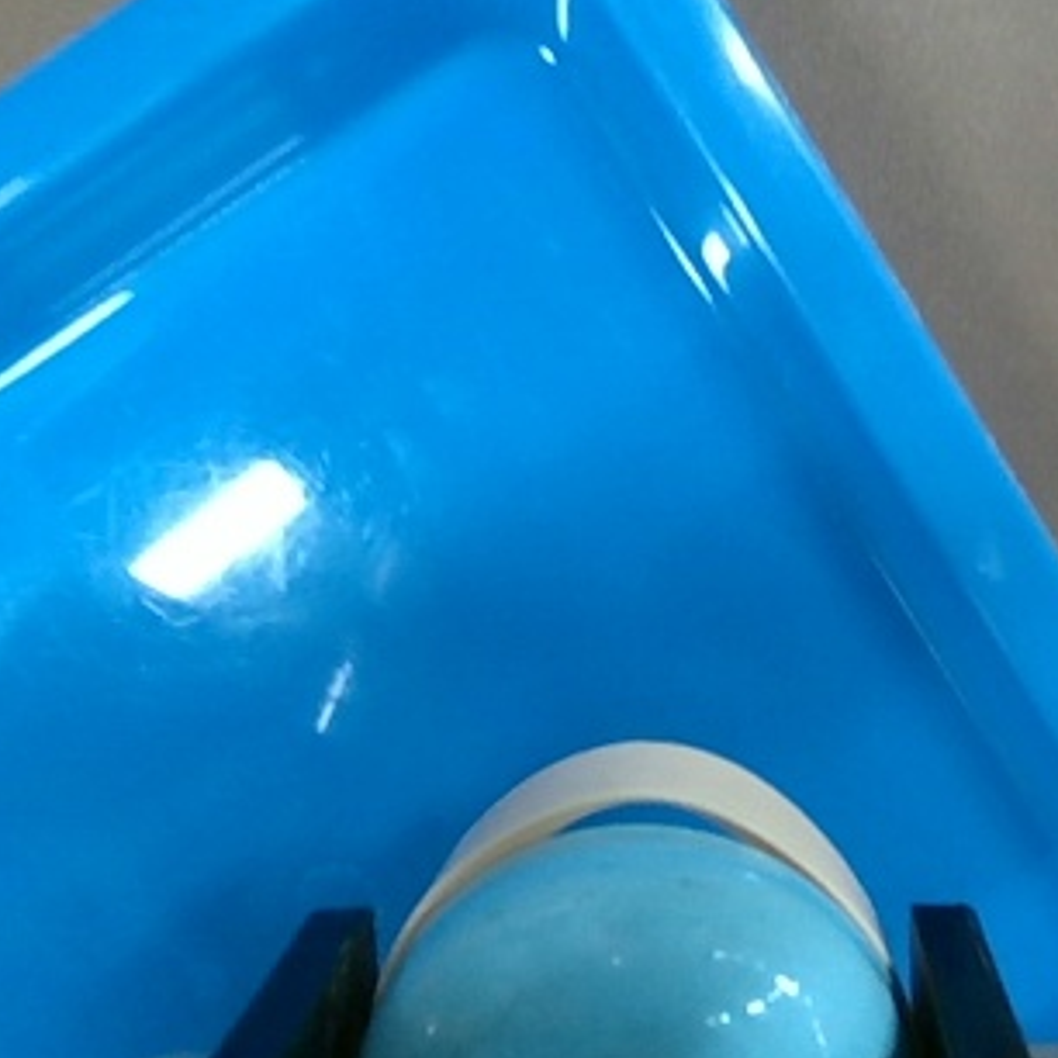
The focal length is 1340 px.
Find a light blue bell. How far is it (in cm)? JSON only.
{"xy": [651, 1045], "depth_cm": 11.8}
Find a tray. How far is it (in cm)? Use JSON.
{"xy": [133, 406], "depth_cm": 22.2}
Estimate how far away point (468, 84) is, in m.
0.212
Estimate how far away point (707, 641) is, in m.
0.223
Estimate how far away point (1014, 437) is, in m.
0.219
